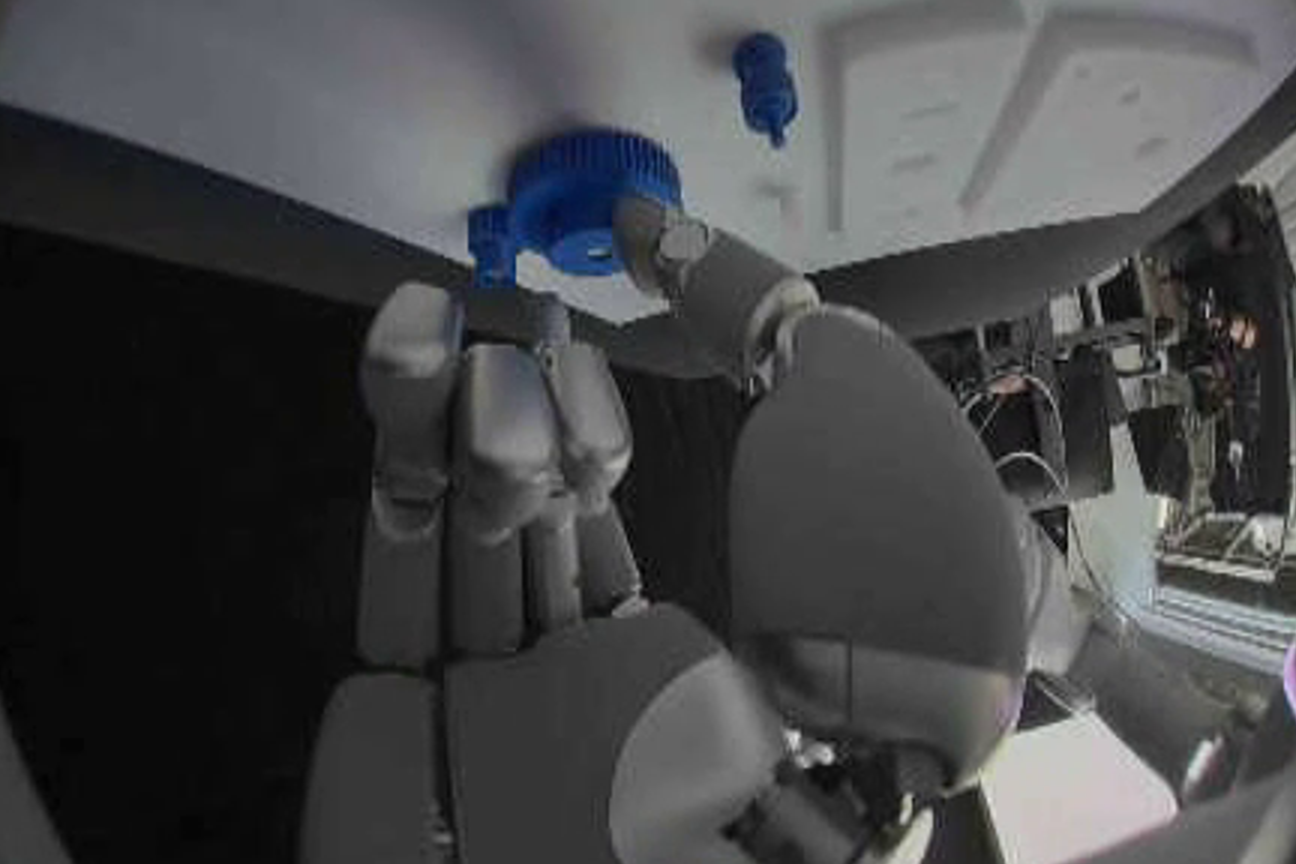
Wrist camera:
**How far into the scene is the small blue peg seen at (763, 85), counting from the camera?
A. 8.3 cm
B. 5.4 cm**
A

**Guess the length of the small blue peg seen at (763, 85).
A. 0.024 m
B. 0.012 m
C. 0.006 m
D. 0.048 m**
A

